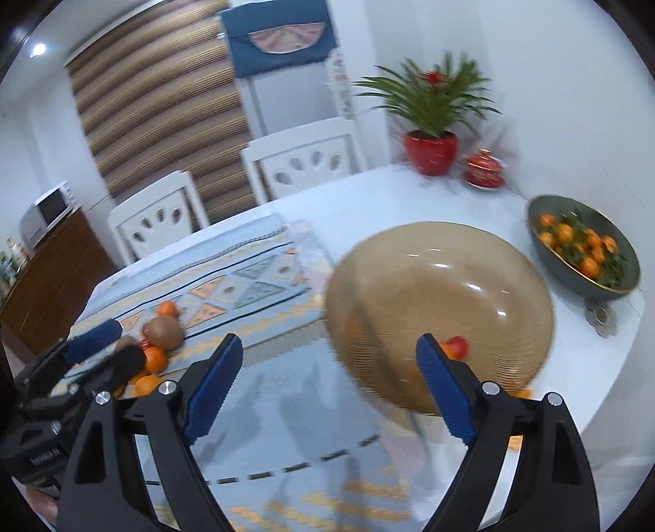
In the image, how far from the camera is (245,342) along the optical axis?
32.3cm

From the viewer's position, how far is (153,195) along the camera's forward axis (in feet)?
2.19

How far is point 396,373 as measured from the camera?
257 mm

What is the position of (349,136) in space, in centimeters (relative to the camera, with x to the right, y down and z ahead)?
(6.9, -43.0, 72.7)

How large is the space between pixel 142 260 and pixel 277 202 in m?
0.45

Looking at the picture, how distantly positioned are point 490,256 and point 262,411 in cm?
35.0

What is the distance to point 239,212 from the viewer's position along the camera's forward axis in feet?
6.22

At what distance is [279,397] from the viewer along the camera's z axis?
0.833 feet

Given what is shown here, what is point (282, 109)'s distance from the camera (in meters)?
0.99

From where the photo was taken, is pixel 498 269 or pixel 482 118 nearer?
pixel 498 269

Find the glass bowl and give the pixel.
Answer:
[442,295]

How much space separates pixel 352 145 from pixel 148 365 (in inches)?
31.11

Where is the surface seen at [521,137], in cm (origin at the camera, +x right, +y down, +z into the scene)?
(45.6, -31.4, 40.2)

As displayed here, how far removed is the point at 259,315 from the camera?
1.161 feet

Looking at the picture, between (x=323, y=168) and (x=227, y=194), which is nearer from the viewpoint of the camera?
(x=323, y=168)

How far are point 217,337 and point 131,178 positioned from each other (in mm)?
1862

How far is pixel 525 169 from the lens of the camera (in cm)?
43.8
